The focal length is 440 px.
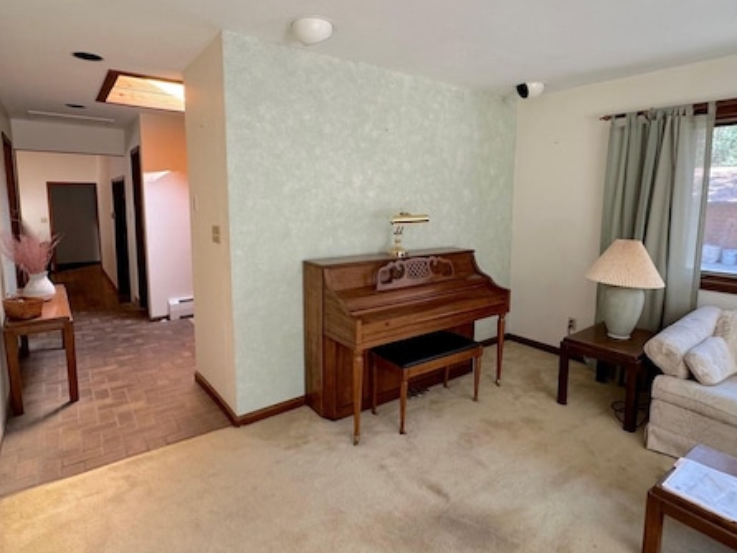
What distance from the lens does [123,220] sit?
6320mm

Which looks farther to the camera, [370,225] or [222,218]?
[370,225]

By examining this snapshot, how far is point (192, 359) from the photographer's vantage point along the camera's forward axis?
3.97m

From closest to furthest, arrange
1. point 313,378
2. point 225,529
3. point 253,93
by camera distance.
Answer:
point 225,529 → point 253,93 → point 313,378

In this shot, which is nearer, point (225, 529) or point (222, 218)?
point (225, 529)

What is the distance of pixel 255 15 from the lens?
2.16m

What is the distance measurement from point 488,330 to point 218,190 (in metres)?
2.79

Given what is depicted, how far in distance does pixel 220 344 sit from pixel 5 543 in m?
1.36

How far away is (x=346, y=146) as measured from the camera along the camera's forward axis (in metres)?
2.97

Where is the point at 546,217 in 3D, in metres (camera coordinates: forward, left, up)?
(4.00, -1.63, 0.56)

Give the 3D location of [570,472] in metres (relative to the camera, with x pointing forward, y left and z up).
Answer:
(2.39, -1.07, -1.03)

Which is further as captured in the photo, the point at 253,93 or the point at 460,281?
the point at 460,281

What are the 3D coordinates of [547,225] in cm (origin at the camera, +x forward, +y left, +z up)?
(400, -165, 48)

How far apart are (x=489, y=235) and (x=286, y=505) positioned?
289cm

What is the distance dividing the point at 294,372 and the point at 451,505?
52.3 inches

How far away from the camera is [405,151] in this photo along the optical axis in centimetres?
332

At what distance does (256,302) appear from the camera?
2.78 meters

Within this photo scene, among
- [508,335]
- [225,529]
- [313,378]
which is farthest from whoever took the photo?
[508,335]

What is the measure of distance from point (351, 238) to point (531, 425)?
1704 mm

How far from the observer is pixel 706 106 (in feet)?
9.43

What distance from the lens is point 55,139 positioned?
516cm

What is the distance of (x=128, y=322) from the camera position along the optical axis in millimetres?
5084

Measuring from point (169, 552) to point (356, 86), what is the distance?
2754 millimetres
